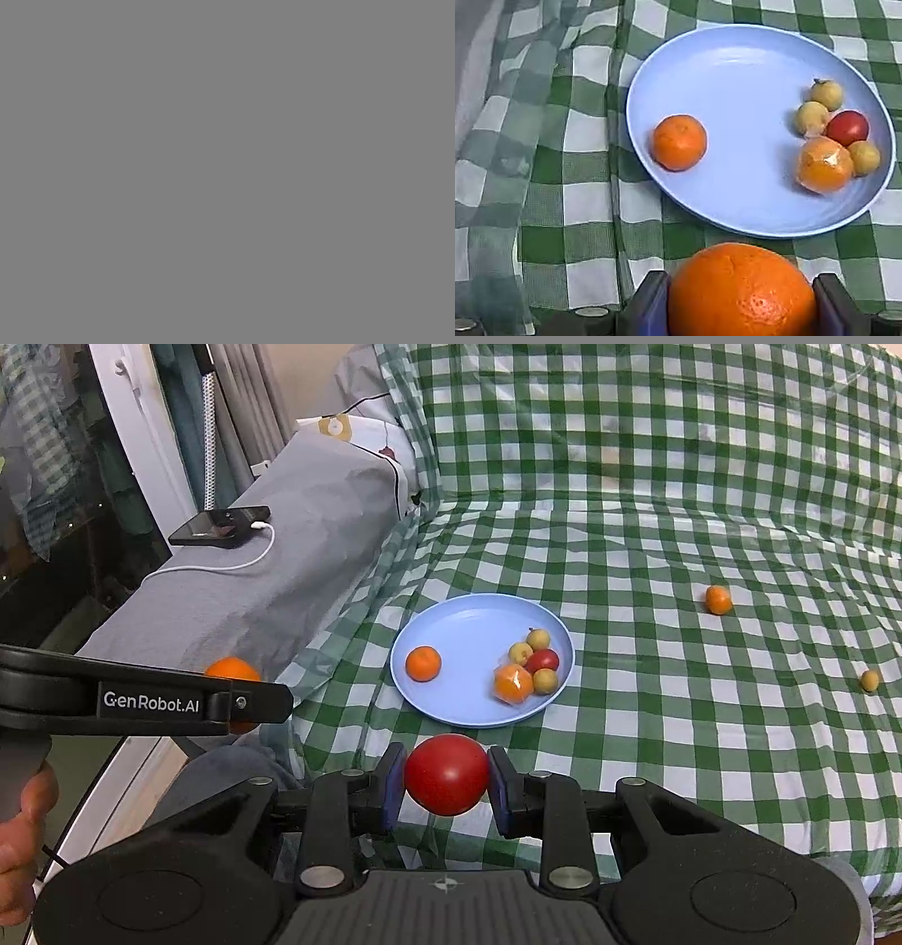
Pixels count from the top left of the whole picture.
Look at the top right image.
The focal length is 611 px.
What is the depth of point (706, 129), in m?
0.44
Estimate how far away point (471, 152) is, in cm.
35.5
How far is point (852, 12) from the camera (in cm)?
56.5
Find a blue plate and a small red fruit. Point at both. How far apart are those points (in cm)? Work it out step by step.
Blue plate: pixel (739, 76), depth ≈ 47.7 cm
Small red fruit: pixel (847, 127), depth ≈ 44.2 cm
Gap across the image ≈ 8.9 cm
Depth gap = 47.7 - 44.2 = 3.5 cm
Distance = sqrt(gap across the image^2 + depth gap^2) = sqrt(8.9^2 + 3.5^2) = 9.6 cm
